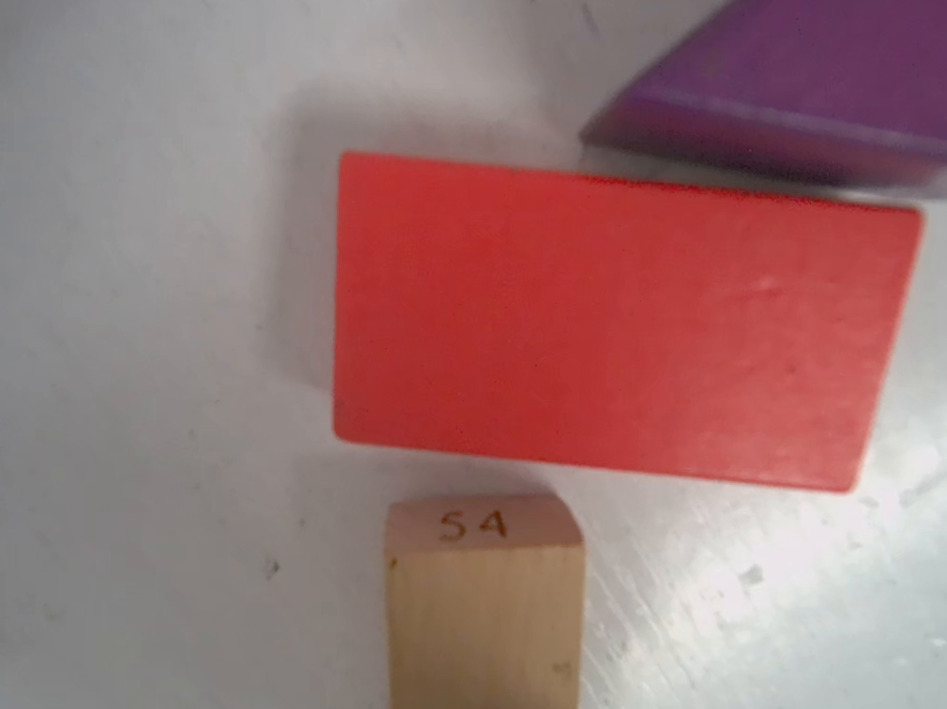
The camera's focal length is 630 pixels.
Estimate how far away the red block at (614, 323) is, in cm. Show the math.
Physical span ≈ 5.8 cm
Opposite edges: (336, 295), (890, 351)
Span in pixels = √((890 − 336)² + (351 − 295)²) = 557 px
Distance = focal length × physical span / span in pixels = 630 × 5.8 / 557 = 6.6 cm
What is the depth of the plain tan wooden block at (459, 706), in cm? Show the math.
Physical span ≈ 2.2 cm
Opposite edges: (391, 706), (576, 706)
Span in pixels = 576 − 391 = 185 px
Distance = focal length × physical span / span in pixels = 630 × 2.2 / 185 = 7.5 cm
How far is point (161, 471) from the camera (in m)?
0.088
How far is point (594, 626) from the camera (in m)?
0.091
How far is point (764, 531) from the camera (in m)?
0.086
